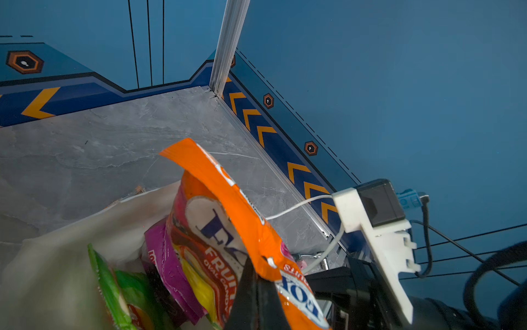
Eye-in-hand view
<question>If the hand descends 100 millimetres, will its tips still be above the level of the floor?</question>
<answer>Yes.</answer>
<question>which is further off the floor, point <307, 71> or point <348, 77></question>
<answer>Point <348, 77>.</answer>
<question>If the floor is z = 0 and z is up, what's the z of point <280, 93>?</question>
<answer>153 millimetres.</answer>
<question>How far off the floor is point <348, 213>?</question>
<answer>333 millimetres.</answer>
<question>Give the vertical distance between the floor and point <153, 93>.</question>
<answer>0 millimetres.</answer>
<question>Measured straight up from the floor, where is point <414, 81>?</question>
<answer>371 millimetres.</answer>
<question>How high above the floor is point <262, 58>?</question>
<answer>185 millimetres.</answer>
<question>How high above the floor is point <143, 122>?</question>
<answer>0 millimetres.</answer>
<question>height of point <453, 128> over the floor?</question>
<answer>357 millimetres.</answer>
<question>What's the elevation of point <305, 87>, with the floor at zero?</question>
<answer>217 millimetres.</answer>
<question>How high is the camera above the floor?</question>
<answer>440 millimetres.</answer>
